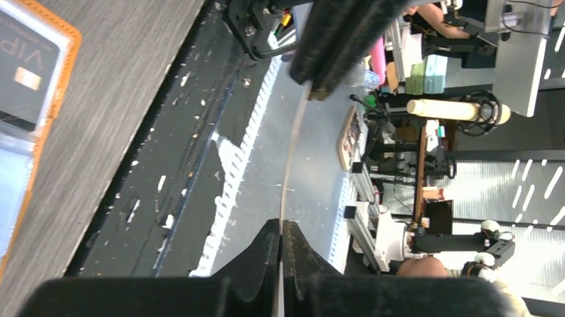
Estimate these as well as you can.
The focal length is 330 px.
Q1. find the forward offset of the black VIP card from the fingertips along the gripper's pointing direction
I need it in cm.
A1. 7.2 centimetres

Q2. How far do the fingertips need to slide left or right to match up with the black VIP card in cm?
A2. left: 13.5 centimetres

